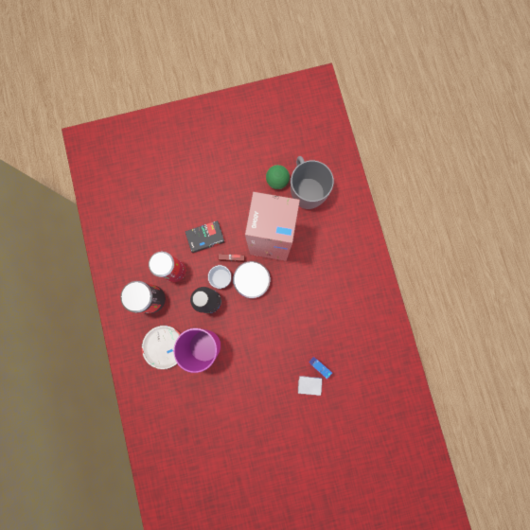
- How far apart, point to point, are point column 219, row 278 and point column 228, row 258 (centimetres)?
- Roughly 5.4 centimeters.
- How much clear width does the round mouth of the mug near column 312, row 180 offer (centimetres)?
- Roughly 9.0 centimeters.
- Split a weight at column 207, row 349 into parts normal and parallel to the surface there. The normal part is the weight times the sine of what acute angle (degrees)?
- Roughly 90°.
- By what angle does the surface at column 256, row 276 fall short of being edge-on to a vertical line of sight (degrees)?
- Roughly 90°.
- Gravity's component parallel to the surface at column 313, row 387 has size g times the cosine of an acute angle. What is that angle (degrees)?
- Roughly 90°.
